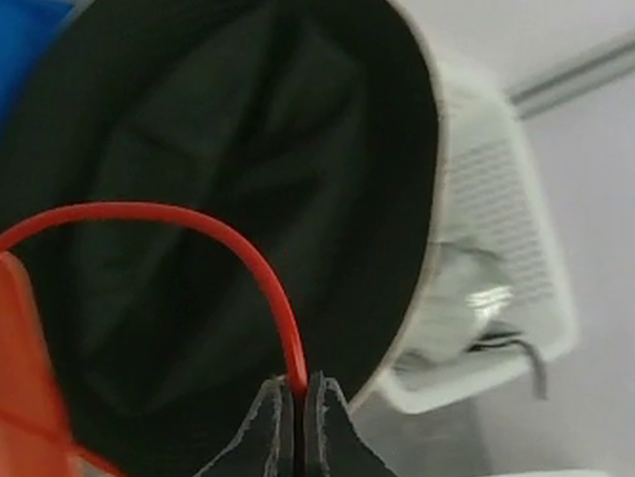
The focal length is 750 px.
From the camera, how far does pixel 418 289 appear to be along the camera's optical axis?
0.37m

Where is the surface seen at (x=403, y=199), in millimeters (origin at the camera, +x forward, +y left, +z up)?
(382, -43, 19)

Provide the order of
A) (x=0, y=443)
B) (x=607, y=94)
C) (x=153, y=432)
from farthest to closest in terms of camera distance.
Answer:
(x=607, y=94) > (x=153, y=432) > (x=0, y=443)

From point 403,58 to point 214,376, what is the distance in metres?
0.20

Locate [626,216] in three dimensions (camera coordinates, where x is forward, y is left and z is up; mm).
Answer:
(701, -288, 20)

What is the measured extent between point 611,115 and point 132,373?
532 mm

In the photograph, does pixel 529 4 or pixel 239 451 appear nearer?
pixel 239 451

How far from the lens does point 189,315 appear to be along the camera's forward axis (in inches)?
15.25

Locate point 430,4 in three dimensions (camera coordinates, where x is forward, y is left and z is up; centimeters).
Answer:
(56.3, -8.2, 17.0)

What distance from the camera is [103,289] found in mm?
368

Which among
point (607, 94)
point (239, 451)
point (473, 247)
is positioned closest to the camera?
point (239, 451)

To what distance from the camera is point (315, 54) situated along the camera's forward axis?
406 millimetres

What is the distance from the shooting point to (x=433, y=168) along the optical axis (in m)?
0.38

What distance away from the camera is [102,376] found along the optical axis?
37.4cm

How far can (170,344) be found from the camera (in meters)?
0.39

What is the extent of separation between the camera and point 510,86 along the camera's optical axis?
74.1 centimetres

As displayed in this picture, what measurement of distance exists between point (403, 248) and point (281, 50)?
12.4 centimetres

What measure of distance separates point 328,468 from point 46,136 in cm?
32.1

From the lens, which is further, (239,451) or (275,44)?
(275,44)

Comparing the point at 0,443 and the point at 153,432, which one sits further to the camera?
the point at 153,432

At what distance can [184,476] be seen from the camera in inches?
14.57

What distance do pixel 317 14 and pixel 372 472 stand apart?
0.35 m

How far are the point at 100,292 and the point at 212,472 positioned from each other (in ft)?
0.95
